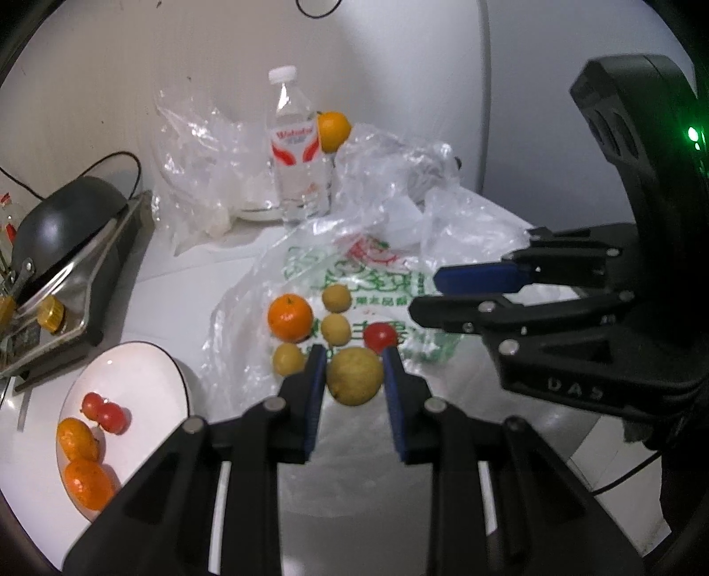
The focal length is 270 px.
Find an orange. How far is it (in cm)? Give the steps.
Position in the image: (289, 313)
Endpoints: (267, 312), (312, 323)
Size in the image = sqrt((312 - 267)^2 + (323 - 312)^2) = 46 px
True size ≈ 3.8 cm
Depth = focal length * true size / size in the image = 270 * 3.8 / 46 = 22.3 cm
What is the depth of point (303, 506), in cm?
12.5
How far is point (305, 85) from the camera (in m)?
0.489
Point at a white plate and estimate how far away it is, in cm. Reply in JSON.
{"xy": [138, 376], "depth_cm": 18.3}
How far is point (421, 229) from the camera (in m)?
0.274
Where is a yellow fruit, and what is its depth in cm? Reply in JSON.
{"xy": [355, 371], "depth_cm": 10.5}
